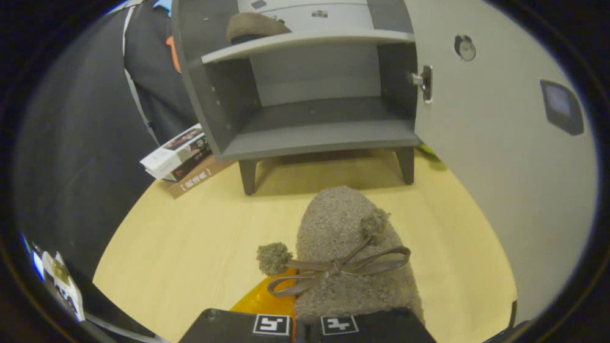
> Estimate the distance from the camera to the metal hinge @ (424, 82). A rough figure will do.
Around 20 cm.
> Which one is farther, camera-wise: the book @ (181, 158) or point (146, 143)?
Point (146, 143).
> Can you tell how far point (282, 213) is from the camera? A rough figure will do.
Around 38 cm.
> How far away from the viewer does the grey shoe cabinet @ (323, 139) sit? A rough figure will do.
Around 36 cm.
